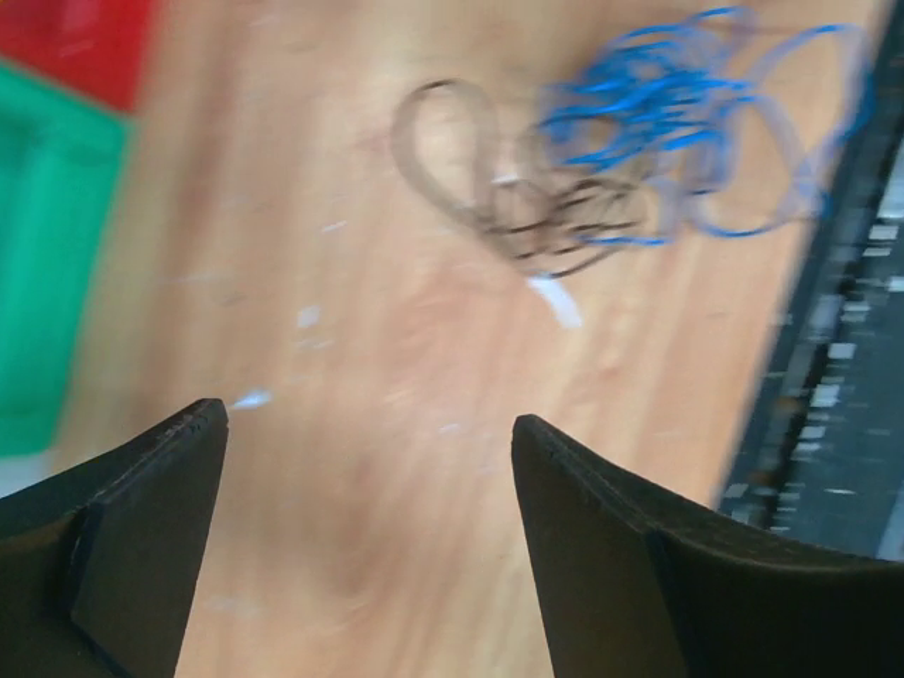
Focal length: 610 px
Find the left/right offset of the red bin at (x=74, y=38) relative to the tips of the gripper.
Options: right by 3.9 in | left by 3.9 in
left by 3.9 in
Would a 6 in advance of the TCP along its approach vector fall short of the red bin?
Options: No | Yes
No
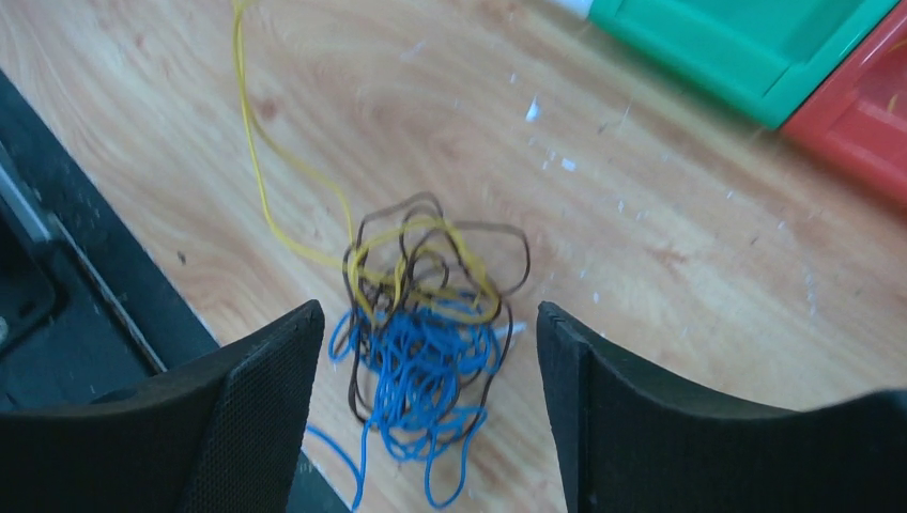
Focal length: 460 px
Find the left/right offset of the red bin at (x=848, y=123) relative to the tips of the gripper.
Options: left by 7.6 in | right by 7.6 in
right by 7.6 in
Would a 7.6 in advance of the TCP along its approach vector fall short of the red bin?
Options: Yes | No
No
